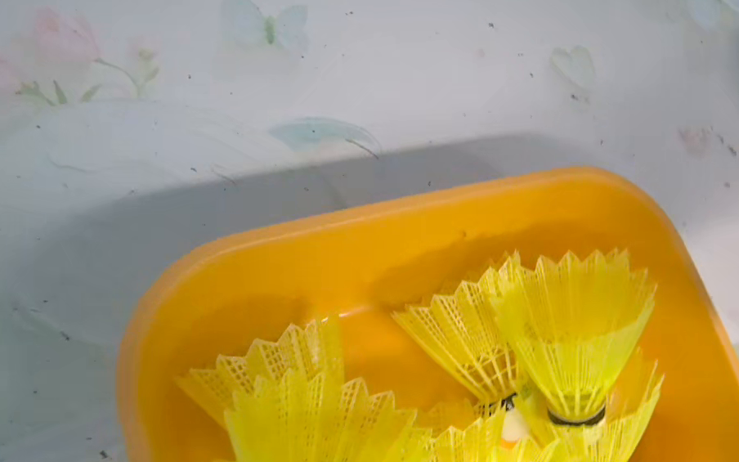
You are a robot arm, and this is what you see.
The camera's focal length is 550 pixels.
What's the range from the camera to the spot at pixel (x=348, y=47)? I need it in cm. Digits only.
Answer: 34.8
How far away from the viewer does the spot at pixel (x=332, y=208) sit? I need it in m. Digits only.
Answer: 0.299
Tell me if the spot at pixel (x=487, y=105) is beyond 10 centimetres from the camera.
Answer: yep
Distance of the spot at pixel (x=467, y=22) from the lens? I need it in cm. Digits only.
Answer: 37.9
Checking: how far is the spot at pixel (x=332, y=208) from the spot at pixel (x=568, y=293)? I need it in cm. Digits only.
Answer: 12.9
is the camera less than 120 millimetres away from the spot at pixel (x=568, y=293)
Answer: nope
